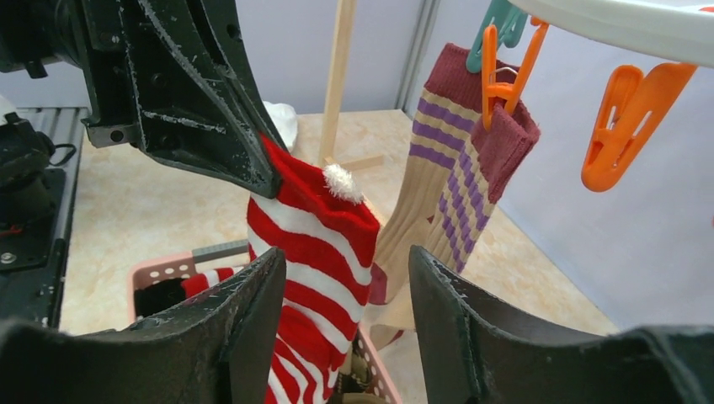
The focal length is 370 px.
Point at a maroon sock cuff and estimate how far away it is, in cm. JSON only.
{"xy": [504, 143], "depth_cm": 19.6}
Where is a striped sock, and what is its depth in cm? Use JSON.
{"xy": [447, 115], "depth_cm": 30.9}
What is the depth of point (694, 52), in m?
0.127
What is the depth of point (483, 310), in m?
0.083
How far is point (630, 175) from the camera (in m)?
0.527
